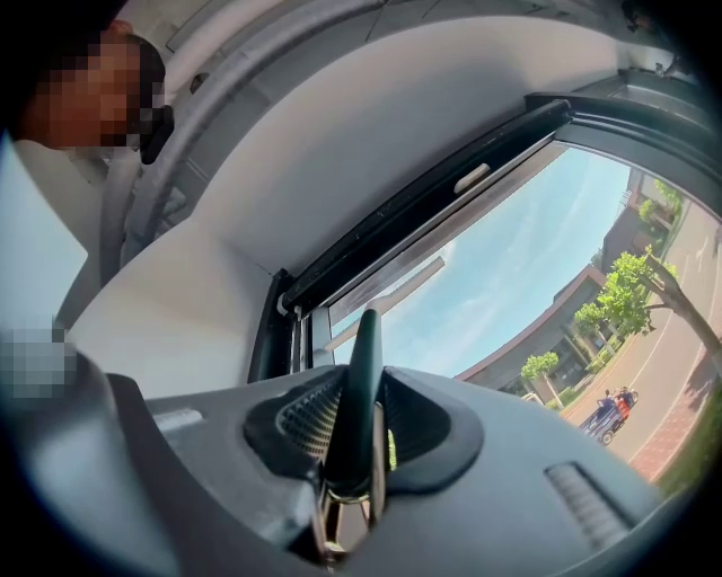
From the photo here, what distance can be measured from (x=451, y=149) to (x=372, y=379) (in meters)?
0.448

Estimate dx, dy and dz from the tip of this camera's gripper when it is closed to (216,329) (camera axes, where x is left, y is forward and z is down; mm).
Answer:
(229, 109, 15)

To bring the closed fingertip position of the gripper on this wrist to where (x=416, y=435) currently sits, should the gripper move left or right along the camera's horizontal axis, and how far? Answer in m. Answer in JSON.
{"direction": "right", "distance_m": 0.033}

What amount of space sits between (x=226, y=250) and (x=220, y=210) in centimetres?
9.0

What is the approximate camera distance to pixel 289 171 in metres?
0.274

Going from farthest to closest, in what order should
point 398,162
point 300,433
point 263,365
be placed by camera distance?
point 398,162 > point 263,365 > point 300,433

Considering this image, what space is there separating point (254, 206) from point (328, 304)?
265mm

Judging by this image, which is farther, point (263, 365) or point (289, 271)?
point (289, 271)

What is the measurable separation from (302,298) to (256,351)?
11.9cm

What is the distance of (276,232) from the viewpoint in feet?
1.129

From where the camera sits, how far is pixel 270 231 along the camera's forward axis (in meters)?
0.338

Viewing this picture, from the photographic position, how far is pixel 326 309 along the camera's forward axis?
0.373m

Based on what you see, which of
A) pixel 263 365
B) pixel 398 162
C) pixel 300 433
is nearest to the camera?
pixel 300 433

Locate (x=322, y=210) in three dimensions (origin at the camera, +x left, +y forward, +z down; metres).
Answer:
(0.092, 0.336, -0.161)

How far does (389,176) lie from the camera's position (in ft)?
1.038

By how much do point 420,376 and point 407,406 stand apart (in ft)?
0.061

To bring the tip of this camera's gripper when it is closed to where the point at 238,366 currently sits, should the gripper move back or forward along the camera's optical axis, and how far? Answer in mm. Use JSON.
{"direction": "forward", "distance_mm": 106}

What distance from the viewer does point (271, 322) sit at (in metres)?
0.279

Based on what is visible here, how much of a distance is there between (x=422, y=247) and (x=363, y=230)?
0.132 m

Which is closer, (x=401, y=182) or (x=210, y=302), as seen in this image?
(x=210, y=302)

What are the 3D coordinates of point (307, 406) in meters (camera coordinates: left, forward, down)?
(0.027, 0.067, 0.055)

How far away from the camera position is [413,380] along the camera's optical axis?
3.39 inches

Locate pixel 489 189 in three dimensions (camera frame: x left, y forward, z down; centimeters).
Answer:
(-25.1, 27.7, -19.8)

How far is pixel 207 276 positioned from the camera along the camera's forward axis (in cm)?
24.7

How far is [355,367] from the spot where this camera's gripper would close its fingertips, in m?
0.002

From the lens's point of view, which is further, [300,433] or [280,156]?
[280,156]

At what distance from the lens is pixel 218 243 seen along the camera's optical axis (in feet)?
1.003
